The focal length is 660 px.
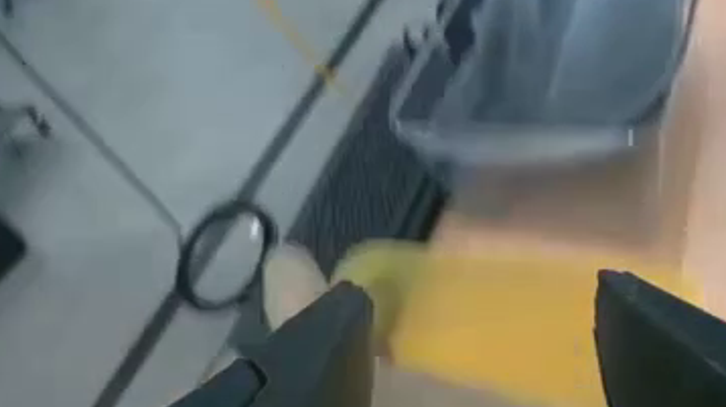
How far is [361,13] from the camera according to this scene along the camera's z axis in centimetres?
249.4

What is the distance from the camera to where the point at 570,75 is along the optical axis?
0.36m

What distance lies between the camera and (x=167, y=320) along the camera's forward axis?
67.88 inches

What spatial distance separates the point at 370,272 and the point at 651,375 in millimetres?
285

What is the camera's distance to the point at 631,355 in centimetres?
8.8

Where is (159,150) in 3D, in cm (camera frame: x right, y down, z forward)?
(-70.2, -18.6, 234.3)

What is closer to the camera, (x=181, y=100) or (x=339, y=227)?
(x=339, y=227)

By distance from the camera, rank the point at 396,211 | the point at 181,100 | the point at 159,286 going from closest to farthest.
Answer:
the point at 396,211 → the point at 159,286 → the point at 181,100

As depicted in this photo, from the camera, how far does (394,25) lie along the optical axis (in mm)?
2346

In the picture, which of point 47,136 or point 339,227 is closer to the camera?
point 339,227

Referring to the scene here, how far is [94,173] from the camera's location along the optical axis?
2391mm

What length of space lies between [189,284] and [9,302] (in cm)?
81.0

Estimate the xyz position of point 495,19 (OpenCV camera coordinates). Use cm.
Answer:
(8.0, -11.1, 38.7)

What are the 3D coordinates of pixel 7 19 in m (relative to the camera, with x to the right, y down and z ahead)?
(-2.077, -1.086, 3.969)

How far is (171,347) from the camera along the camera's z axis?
1.65 meters

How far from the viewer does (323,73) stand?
2280mm

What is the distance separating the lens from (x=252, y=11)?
284.4cm

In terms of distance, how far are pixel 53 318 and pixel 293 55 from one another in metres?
1.19

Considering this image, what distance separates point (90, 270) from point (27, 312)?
8.11 inches

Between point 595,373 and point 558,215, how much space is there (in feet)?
0.37

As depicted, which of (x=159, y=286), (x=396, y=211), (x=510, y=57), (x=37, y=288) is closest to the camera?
(x=510, y=57)

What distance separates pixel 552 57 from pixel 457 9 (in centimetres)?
7.4
